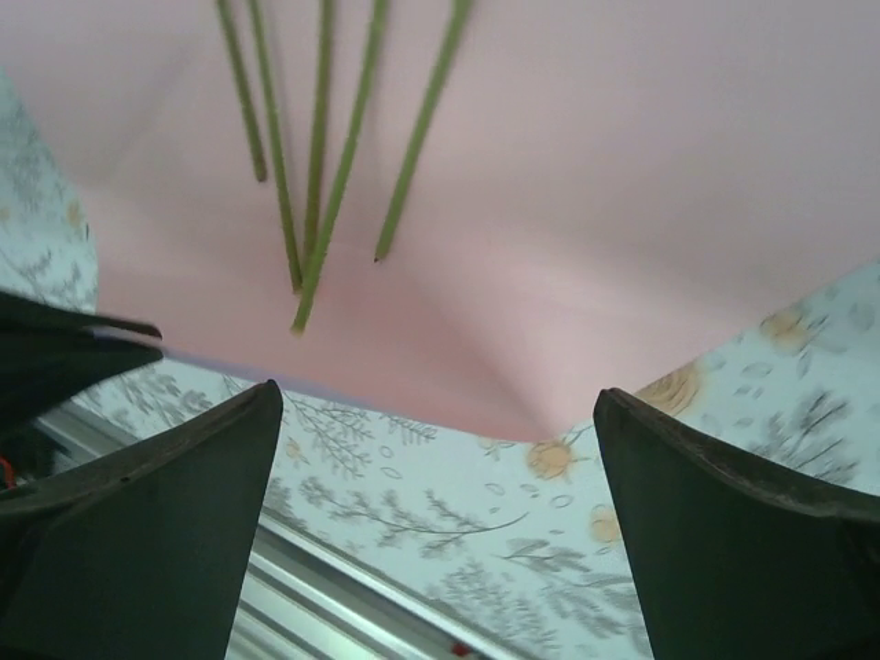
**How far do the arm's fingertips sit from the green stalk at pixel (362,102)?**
approx 16.2 cm

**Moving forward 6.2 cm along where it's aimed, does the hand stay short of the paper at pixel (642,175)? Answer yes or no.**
yes

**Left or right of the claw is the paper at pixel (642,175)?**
The paper at pixel (642,175)? right.

